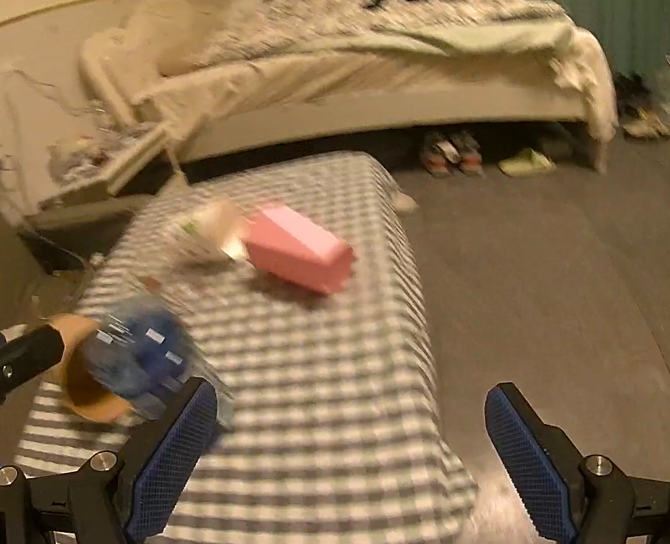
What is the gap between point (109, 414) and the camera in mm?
283

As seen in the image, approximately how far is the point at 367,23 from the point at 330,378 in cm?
143.2

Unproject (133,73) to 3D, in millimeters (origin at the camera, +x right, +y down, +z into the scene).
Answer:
(-941, -920, 1429)

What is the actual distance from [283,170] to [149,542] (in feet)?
1.731

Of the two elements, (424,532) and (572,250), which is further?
(572,250)

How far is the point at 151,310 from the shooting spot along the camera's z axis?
0.223 metres

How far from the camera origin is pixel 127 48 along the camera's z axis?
4.579ft

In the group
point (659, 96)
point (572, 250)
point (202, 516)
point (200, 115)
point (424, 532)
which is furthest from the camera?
point (659, 96)

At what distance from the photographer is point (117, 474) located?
0.065 m

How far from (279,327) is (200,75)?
1.469m

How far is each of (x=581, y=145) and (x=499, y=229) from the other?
75.6 cm

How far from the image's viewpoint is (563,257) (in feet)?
3.409

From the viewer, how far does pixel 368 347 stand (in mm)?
301

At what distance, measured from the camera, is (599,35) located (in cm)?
208.0

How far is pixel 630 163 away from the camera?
139.0cm

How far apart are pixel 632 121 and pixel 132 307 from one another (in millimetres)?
2483

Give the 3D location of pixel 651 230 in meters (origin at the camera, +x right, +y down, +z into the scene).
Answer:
(1.140, -0.157, 1.036)

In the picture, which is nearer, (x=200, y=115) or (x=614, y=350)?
(x=614, y=350)

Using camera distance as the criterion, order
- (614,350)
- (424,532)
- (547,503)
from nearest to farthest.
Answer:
1. (547,503)
2. (424,532)
3. (614,350)

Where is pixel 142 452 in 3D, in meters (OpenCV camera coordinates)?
(-0.044, 0.041, 0.072)

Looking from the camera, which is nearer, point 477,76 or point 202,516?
point 202,516

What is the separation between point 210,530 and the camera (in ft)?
0.675

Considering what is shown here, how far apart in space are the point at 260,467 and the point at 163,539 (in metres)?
0.094
